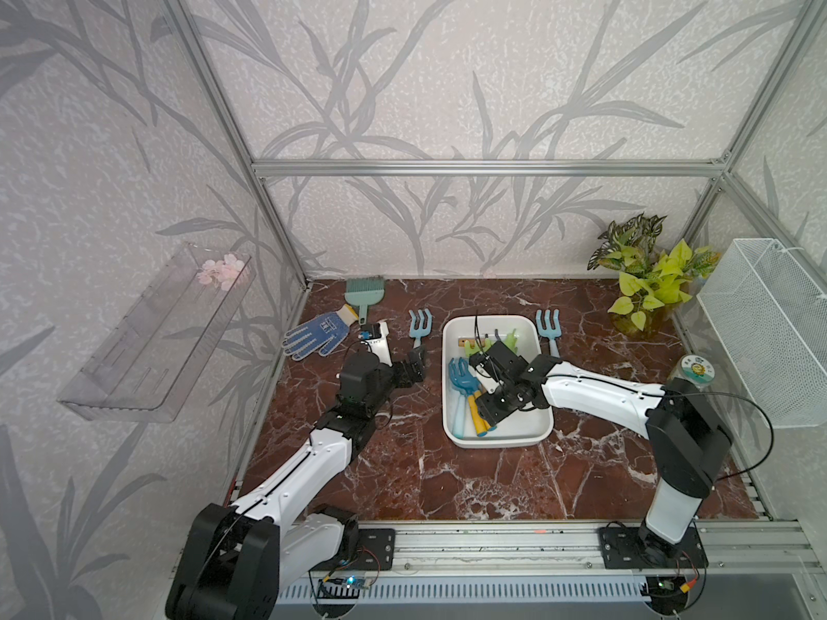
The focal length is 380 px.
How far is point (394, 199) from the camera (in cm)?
105.7
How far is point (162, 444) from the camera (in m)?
0.71
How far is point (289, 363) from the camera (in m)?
1.03
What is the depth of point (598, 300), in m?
1.18
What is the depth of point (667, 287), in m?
0.88
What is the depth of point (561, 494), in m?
0.82
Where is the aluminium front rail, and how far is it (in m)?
(453, 548), 0.764 m
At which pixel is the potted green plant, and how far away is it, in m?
(651, 280), 0.911 m
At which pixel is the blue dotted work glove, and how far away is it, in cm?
(329, 329), 109.9 cm
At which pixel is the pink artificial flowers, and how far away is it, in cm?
(222, 273), 78.3 cm
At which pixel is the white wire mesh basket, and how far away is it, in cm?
(789, 374), 94.5 cm
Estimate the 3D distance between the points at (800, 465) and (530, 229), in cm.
82.9
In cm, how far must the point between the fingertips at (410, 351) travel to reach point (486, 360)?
21.0
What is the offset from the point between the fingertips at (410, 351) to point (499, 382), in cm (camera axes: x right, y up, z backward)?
18.6, -4.6, 13.0
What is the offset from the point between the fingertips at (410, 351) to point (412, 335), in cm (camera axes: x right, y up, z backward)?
-2.9, 2.0, -23.2
